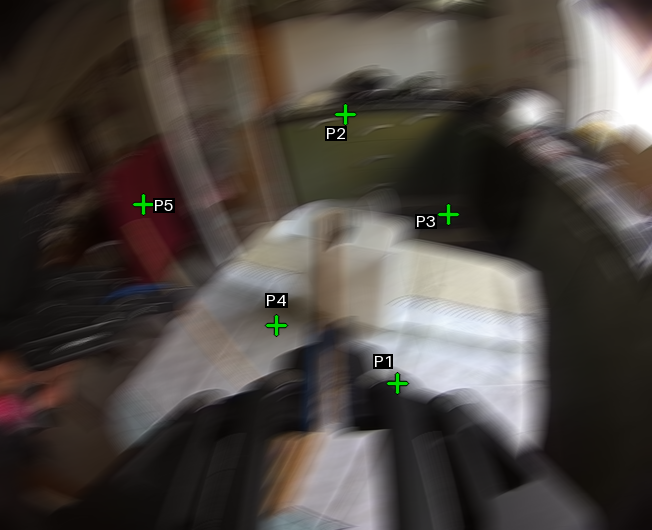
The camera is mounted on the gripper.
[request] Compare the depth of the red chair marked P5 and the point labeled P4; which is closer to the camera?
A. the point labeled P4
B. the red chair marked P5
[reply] A. the point labeled P4
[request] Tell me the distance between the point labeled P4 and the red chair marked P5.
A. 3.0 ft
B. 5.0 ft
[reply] A. 3.0 ft
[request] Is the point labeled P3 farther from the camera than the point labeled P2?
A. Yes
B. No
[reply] A. Yes
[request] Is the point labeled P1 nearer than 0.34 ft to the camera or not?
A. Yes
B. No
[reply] A. Yes
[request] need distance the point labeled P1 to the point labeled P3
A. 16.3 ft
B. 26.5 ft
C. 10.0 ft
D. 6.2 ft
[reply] D. 6.2 ft
